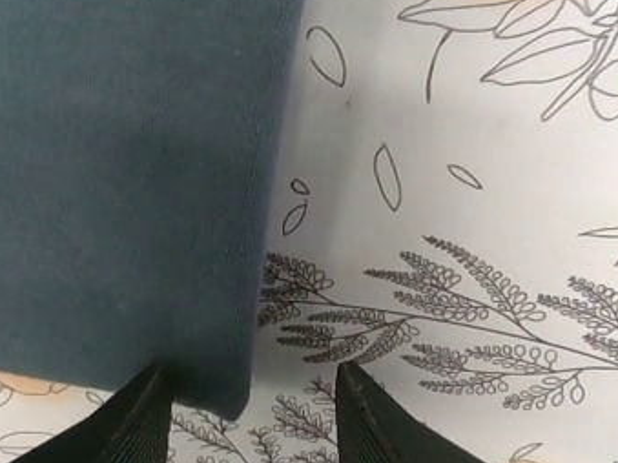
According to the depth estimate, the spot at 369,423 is 10.7 centimetres from the camera.
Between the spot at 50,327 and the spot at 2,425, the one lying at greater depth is the spot at 2,425.
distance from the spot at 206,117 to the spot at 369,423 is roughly 5.8 centimetres
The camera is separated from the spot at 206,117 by 12.3 centimetres.
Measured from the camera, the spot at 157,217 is 13.3 centimetres away.
